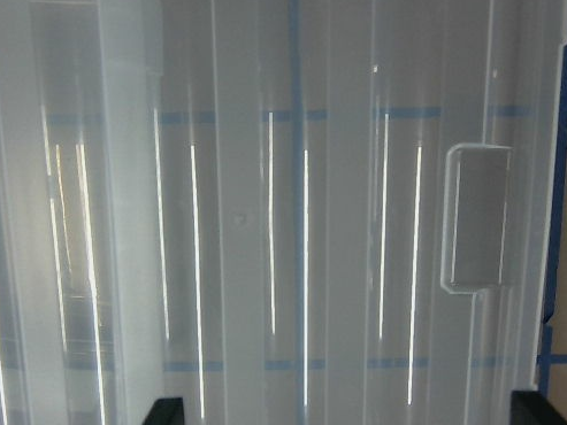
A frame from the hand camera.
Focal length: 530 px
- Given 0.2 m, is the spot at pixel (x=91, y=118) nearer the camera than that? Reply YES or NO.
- NO
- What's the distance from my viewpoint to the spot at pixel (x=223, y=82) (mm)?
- roughly 467 mm
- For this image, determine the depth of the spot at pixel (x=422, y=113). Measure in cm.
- roughly 46.7 cm
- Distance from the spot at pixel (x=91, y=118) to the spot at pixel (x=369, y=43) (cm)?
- roughly 24.9 cm
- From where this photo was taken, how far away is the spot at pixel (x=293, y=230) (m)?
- roughly 0.490 m
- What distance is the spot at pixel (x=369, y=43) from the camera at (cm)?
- roughly 45.7 cm
